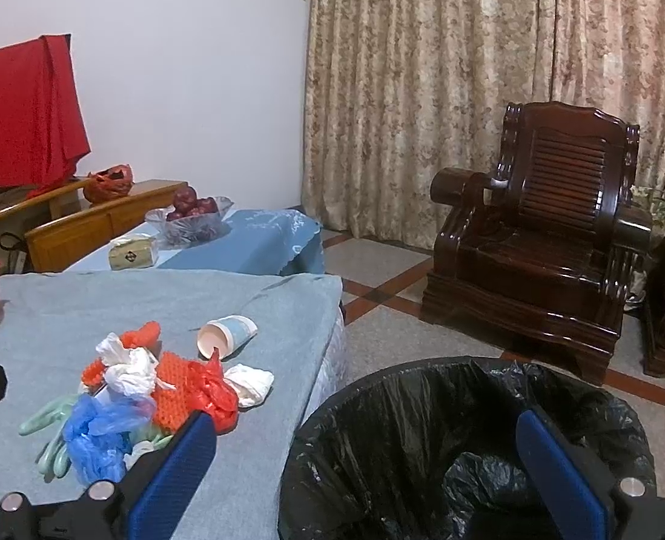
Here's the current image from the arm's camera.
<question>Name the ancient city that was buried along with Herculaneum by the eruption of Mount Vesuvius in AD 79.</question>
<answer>The city was Pompeii.</answer>
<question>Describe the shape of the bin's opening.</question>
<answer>Round</answer>
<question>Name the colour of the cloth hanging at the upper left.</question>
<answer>Red</answer>
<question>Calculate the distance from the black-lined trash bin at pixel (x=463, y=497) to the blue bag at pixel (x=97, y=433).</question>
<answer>0.431 meters</answer>
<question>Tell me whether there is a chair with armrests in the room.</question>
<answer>Yes, there is a chair with armrests near the curtains.</answer>
